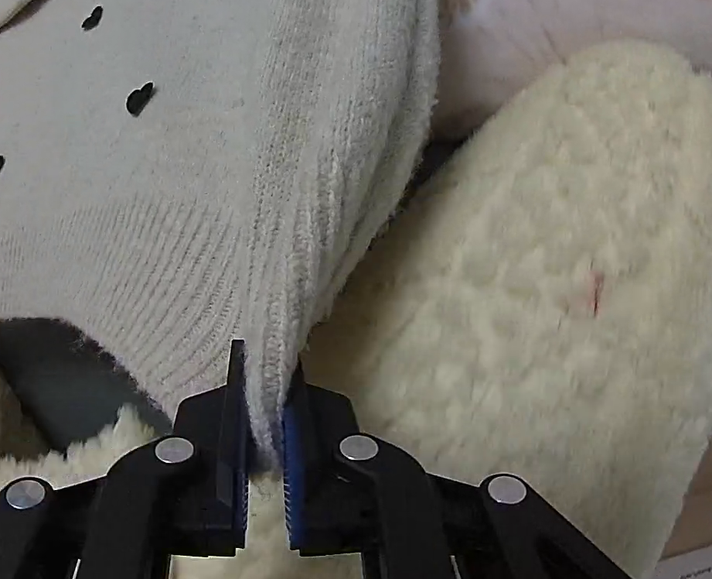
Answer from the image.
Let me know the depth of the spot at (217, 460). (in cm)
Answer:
around 8.1cm
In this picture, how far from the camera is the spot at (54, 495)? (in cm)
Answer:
around 6.3cm
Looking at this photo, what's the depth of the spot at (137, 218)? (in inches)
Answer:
around 6.8in
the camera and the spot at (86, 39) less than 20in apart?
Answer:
yep
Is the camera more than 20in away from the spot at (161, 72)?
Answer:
nope
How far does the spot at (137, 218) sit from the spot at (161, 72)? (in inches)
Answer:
around 3.2in
